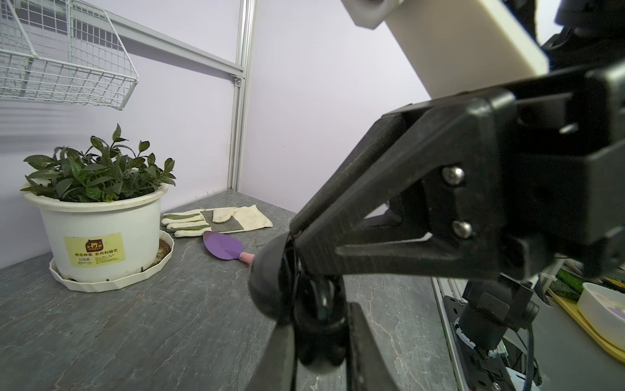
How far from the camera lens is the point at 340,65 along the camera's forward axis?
2.208 feet

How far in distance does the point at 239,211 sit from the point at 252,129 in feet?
1.021

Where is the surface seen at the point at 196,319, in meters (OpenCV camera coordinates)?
(-0.183, 0.181, 0.335)

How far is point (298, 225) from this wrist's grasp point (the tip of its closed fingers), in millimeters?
38

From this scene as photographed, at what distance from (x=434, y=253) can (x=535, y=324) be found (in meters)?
0.646

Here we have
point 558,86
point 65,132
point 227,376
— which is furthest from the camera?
point 65,132

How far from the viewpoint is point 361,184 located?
8.4cm

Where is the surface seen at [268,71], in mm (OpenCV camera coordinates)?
(-162, -386, 745)

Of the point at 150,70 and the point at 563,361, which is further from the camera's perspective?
the point at 150,70

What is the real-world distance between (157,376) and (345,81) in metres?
0.727

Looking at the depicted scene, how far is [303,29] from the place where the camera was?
2.230 feet

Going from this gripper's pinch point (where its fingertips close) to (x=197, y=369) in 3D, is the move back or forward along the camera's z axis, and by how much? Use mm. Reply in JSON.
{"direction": "forward", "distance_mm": 182}

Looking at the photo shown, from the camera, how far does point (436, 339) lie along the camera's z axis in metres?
0.396

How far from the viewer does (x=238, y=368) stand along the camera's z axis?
0.943 ft

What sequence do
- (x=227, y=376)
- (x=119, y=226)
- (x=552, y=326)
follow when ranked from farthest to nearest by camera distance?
(x=552, y=326)
(x=119, y=226)
(x=227, y=376)

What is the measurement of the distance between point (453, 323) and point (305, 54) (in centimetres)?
76.3

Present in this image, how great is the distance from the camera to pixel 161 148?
576mm

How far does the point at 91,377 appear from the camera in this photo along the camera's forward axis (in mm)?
249

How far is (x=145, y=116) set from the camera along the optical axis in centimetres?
51.9

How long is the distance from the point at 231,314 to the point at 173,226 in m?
0.273

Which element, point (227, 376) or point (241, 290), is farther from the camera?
point (241, 290)

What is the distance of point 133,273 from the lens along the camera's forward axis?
37.1 cm

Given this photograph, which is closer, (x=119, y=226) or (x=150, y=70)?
(x=119, y=226)

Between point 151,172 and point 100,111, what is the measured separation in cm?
22.3

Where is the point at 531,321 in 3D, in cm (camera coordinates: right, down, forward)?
(32.2, 18.0, 32.8)

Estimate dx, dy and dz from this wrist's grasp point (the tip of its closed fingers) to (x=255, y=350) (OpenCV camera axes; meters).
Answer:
(-0.087, 0.159, 0.218)

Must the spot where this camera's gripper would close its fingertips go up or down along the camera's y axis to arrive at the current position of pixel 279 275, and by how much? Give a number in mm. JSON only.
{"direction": "up", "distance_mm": 23}
